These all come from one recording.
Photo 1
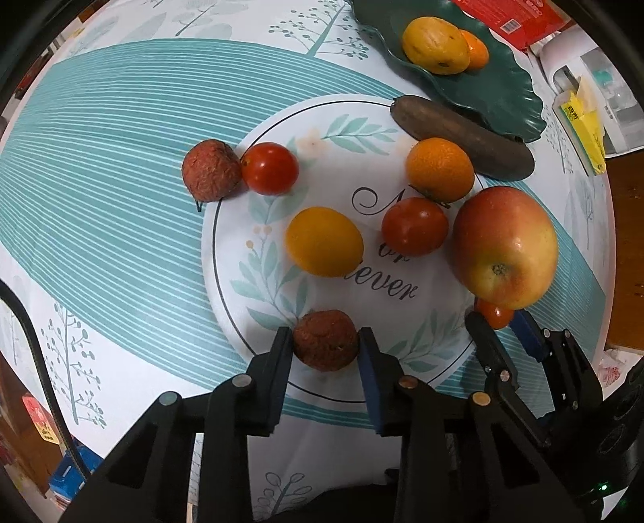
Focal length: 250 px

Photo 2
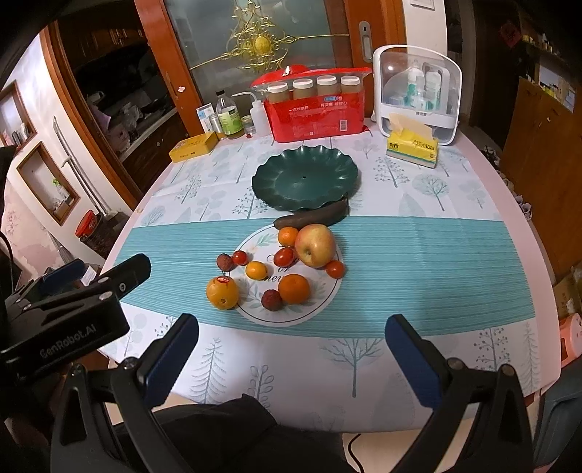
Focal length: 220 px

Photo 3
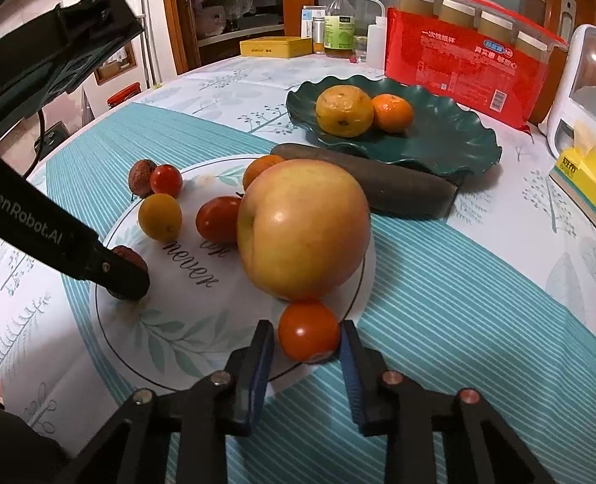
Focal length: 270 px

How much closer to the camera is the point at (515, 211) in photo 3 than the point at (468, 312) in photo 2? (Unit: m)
0.077m

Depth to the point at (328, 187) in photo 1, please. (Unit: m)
0.131m

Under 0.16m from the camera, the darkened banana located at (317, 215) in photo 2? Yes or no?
No

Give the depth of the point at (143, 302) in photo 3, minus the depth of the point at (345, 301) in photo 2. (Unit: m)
-0.180m

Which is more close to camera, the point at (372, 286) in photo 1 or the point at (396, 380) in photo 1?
The point at (396, 380) in photo 1

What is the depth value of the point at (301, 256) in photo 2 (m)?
0.340m

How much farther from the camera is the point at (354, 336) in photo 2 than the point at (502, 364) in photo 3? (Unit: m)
0.183m

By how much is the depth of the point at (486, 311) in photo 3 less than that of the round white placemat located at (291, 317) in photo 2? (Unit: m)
0.196m

